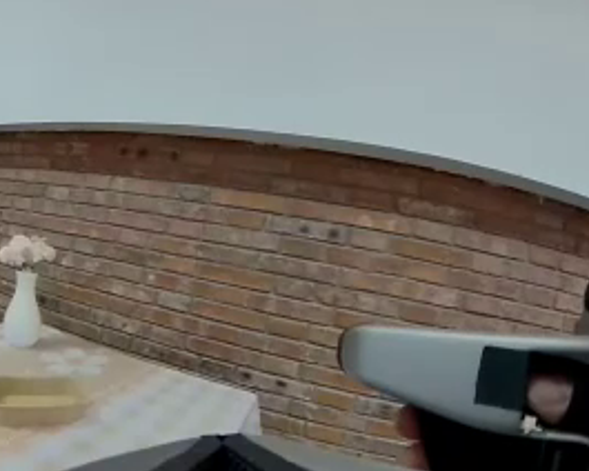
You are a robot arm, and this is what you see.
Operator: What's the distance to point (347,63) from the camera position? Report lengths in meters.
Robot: Around 0.887 m.
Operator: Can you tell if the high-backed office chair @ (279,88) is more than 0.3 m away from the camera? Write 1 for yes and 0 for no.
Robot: No high-backed office chair visible.
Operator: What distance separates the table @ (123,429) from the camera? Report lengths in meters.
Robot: Around 0.472 m.
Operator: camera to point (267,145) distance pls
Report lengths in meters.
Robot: Around 1.020 m.
